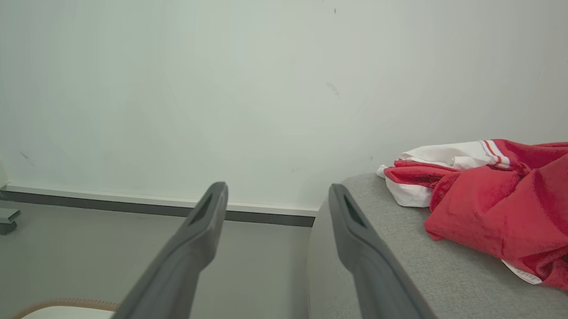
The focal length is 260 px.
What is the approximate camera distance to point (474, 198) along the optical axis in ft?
0.867

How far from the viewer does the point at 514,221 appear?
0.230 metres

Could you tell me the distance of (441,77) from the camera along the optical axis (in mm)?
603

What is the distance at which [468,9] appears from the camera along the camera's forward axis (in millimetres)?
538

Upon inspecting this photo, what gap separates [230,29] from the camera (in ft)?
1.906

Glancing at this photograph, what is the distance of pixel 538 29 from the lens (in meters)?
0.542

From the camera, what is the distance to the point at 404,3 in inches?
21.34

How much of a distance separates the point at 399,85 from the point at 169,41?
54.4cm

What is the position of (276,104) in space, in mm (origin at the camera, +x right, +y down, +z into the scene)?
(-22, -137, 650)

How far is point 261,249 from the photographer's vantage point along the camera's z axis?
72.6 cm

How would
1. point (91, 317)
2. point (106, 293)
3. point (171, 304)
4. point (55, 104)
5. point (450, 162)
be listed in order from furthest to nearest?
1. point (55, 104)
2. point (106, 293)
3. point (91, 317)
4. point (450, 162)
5. point (171, 304)

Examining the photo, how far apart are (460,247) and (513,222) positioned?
64 mm

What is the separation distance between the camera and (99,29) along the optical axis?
58.9cm

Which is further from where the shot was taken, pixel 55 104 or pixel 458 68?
pixel 55 104

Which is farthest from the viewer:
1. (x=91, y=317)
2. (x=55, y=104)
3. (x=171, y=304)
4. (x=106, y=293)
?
(x=55, y=104)

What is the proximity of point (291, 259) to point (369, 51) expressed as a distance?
557 millimetres

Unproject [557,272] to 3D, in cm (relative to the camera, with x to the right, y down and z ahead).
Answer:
(24.9, 10.2, 21.6)

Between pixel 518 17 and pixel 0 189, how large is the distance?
1.493 m

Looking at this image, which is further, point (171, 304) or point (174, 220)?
point (174, 220)

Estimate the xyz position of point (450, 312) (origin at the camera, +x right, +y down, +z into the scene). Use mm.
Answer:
(149, 137, 217)

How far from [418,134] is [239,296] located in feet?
1.973

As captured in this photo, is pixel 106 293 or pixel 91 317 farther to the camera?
pixel 106 293

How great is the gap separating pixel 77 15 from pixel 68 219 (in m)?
0.597
